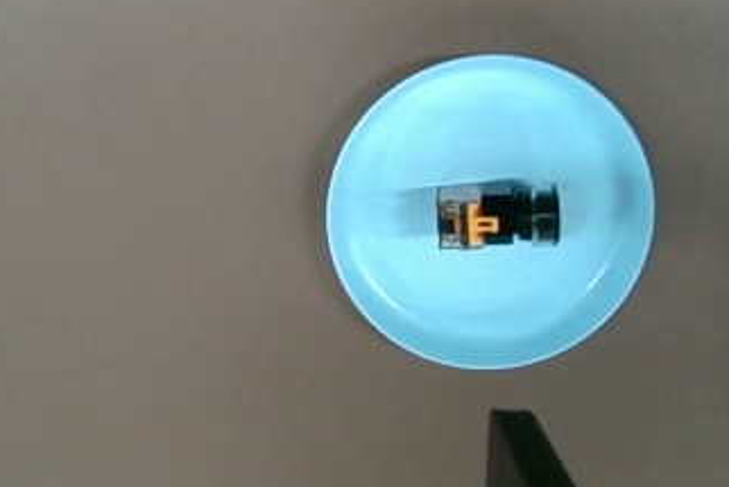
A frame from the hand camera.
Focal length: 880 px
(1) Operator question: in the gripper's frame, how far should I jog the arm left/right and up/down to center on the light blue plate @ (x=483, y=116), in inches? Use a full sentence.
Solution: The sideways and vertical offset from the gripper's axis to the light blue plate @ (x=483, y=116) is 4.9 inches right and 1.5 inches up.
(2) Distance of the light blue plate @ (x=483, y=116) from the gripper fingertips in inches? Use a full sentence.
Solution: Distance from the claw tips to the light blue plate is estimated at 14.5 inches.
